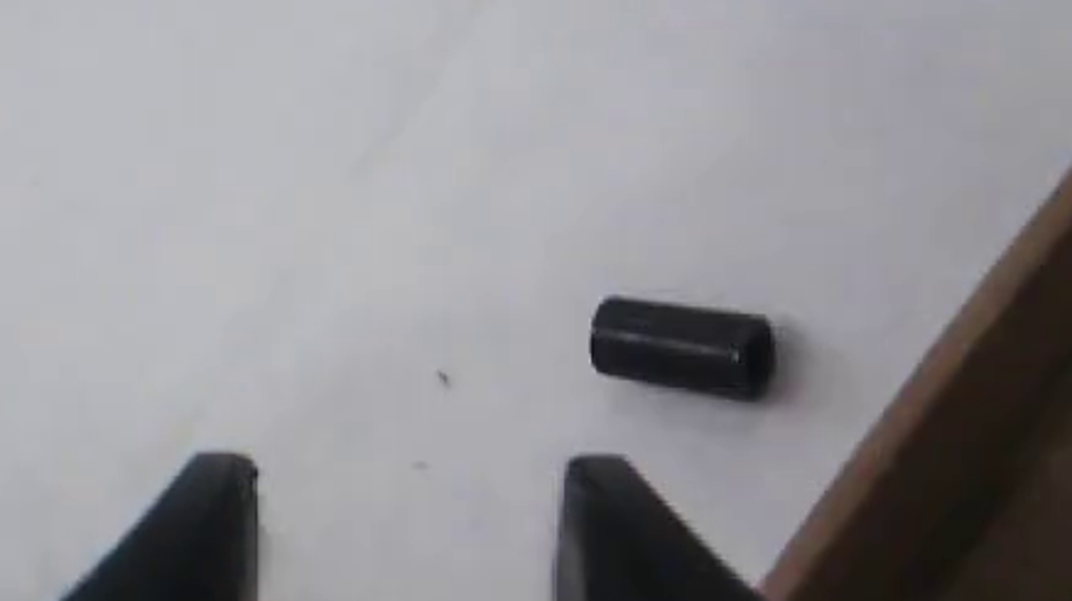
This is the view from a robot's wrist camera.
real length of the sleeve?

I'd put the sleeve at 1.5 inches.

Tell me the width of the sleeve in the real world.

Around 0.7 inches across.

